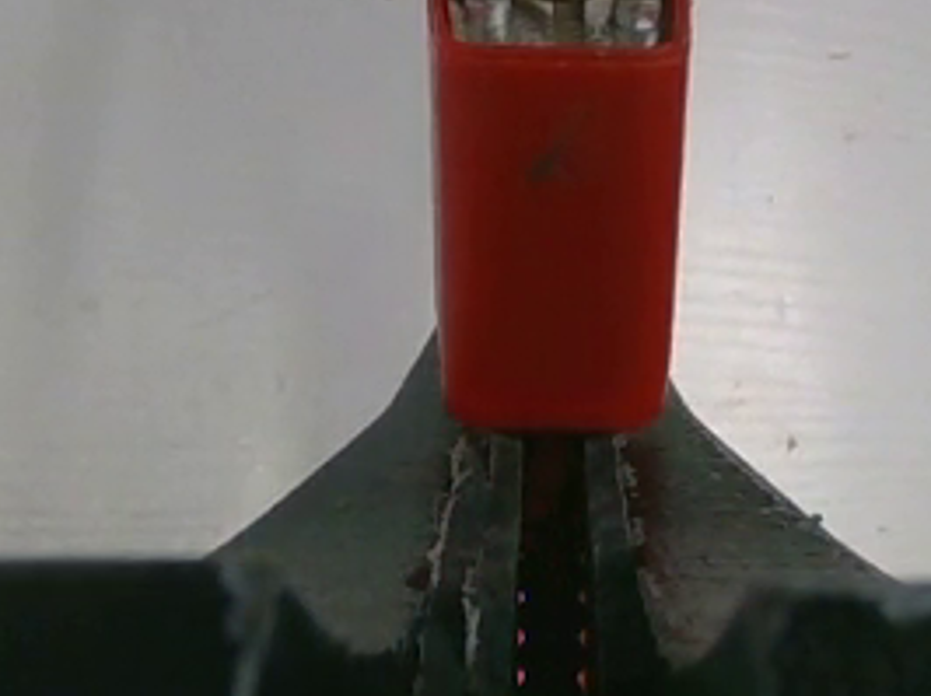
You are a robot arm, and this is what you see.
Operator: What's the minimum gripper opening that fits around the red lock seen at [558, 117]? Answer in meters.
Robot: 0.017
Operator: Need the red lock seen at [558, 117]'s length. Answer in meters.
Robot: 0.030
